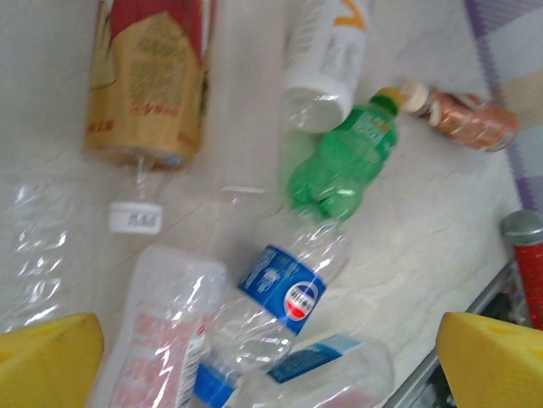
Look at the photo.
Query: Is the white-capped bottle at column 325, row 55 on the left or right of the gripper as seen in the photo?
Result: Right.
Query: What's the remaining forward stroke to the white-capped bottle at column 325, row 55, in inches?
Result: 8.2 inches.
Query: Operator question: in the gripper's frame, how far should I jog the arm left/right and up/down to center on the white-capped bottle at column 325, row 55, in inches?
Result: Right by 1.7 inches, then up by 2.5 inches.
